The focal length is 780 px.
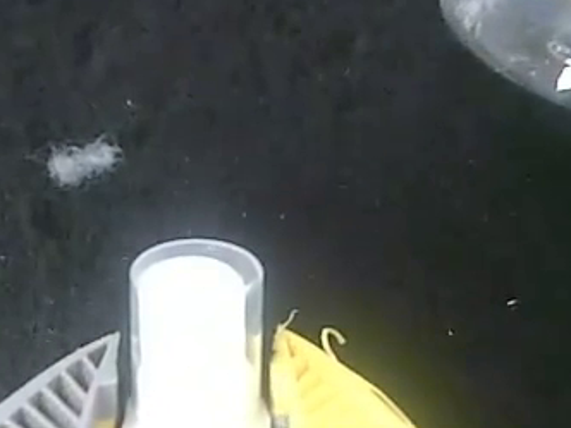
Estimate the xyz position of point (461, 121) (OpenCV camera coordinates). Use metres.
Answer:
(0.032, -0.017, 0.149)

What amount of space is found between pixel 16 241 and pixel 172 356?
4.7 cm

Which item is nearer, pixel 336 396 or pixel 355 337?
pixel 336 396

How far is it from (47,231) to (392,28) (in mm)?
73

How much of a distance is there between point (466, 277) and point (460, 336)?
0.44 inches

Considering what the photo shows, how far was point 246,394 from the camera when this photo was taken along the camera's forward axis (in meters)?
0.115

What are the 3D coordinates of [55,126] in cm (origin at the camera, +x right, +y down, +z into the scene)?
(-4.2, -1.6, 14.0)

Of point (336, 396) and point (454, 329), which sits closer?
point (336, 396)

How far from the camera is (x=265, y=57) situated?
0.144m

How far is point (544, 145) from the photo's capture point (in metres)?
0.150

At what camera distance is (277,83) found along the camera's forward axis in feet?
0.474

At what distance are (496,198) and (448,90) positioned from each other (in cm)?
2.2

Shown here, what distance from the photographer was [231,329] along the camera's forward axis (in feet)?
0.367

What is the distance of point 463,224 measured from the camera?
149 millimetres

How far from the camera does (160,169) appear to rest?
14.3 centimetres

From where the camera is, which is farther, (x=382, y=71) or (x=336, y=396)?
(x=382, y=71)

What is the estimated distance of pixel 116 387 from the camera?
11.5 centimetres

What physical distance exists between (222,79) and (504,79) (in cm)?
5.2

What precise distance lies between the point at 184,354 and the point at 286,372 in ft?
0.057

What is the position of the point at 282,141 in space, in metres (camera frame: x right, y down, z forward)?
(-0.001, -0.013, 0.145)

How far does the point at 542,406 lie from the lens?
15.2 cm
